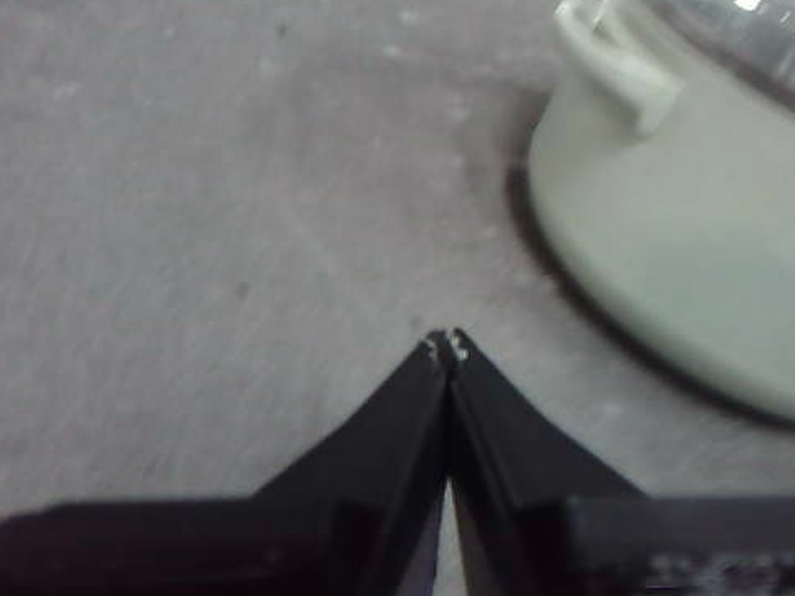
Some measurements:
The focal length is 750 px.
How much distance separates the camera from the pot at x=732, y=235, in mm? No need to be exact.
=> 290
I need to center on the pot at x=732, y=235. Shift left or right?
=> right
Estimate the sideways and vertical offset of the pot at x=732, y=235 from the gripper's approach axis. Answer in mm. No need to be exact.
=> right by 110; down by 42
